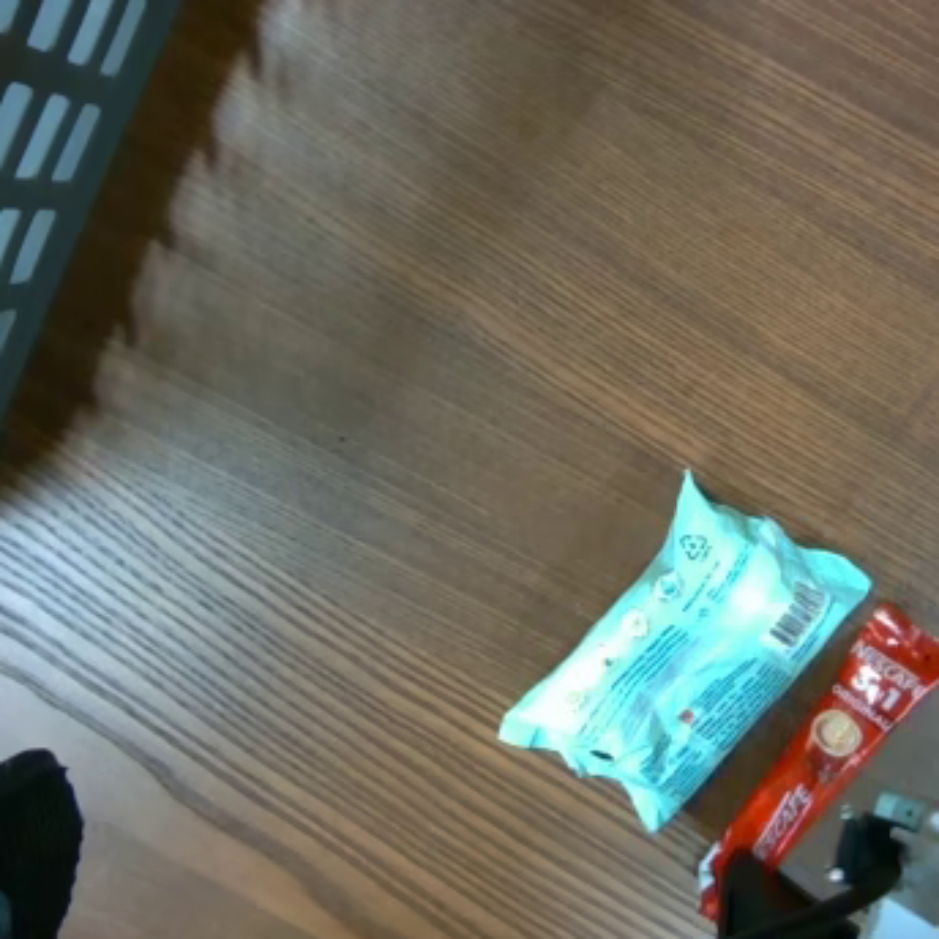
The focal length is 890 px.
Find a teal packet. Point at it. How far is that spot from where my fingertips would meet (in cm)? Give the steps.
Where the fingertips would meet: pixel (510, 798), depth ≈ 9.5 cm
Teal packet: pixel (716, 629), depth ≈ 32.0 cm
Forward = object depth - fingertip depth = 32.0 - 9.5 = 22.5 cm
Right of the fingertips ≈ 7.2 cm
Down from the fingertips ≈ 1.8 cm
Total distance = sqrt(forward^2 + right^2 + down^2) = sqrt(22.5^2 + 7.2^2 + 1.8^2) = 23.7 cm
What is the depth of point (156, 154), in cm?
32.6
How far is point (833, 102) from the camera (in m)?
0.309
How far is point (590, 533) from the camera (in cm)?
35.0
